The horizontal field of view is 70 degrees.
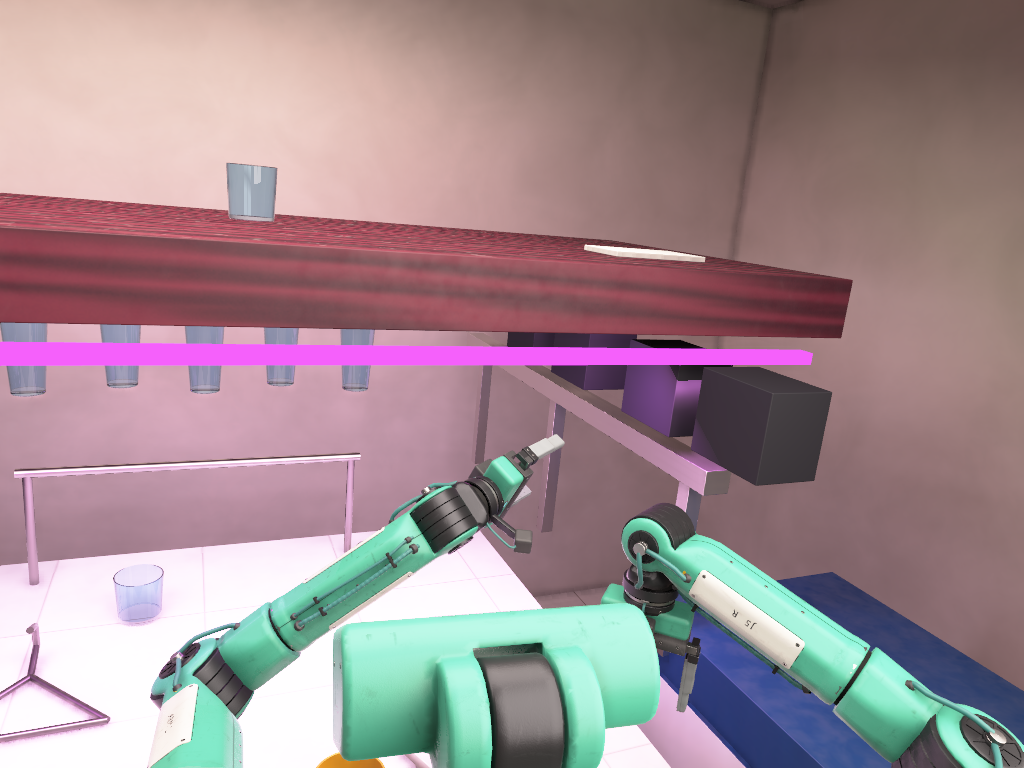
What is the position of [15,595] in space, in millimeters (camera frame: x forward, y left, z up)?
(1509, 1022, -435)

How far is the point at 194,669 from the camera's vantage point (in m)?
0.895

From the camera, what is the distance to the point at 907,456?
2484 millimetres

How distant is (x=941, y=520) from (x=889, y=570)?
0.934 feet

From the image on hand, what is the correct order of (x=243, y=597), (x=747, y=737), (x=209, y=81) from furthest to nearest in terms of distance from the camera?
(x=209, y=81), (x=243, y=597), (x=747, y=737)

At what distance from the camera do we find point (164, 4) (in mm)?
2216

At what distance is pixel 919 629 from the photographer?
1617mm

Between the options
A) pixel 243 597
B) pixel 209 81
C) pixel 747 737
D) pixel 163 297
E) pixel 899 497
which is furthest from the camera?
pixel 899 497

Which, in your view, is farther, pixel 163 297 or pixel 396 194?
pixel 396 194

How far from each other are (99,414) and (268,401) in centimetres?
53.6

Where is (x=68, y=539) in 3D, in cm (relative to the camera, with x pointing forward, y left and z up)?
(250.0, 151.2, -53.0)

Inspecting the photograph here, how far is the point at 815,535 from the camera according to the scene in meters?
2.856

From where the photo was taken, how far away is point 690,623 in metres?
0.885

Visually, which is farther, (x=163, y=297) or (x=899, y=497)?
(x=899, y=497)

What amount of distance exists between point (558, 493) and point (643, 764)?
80.15 inches

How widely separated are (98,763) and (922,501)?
2.397 meters

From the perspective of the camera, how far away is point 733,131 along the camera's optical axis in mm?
3112

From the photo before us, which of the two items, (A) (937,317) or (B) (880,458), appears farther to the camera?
(B) (880,458)

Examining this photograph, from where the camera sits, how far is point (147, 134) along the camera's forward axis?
7.499 ft

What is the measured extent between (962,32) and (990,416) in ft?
3.936

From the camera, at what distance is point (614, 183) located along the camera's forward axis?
9.703 feet

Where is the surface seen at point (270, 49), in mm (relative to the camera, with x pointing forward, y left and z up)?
(2357, 776, 1075)

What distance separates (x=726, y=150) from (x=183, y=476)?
8.258ft
